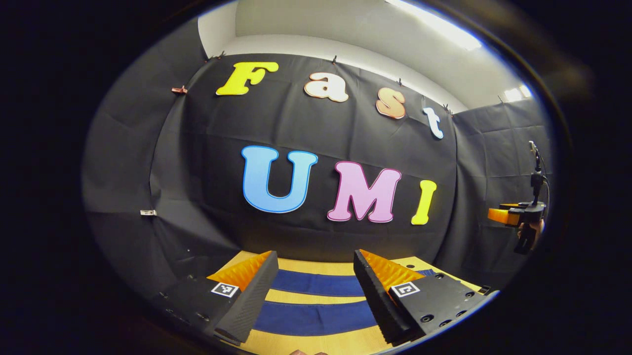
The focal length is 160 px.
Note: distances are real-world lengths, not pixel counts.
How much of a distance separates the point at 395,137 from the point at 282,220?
0.65 metres

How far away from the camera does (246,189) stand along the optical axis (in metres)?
0.60

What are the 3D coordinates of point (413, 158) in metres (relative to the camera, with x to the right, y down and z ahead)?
(0.466, -0.118, 0.640)

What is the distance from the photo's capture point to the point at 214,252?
23.99 inches

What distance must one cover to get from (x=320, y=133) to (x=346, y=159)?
0.16 metres

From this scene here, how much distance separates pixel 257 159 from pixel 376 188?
0.51 m

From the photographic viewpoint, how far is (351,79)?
633 mm

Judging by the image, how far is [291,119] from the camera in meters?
0.62

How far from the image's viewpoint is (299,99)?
620 millimetres

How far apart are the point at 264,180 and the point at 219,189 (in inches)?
8.89

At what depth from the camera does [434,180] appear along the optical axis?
649 millimetres

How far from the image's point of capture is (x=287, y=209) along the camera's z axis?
60.3cm

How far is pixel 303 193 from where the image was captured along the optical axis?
1.991ft

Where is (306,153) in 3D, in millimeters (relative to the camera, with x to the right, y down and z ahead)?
(-35, -123, 613)

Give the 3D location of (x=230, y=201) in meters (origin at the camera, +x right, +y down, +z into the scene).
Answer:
(-0.362, 0.102, 0.605)

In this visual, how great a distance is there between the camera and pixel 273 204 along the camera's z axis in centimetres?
60.0

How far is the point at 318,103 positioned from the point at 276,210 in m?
0.55

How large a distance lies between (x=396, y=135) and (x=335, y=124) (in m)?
0.29
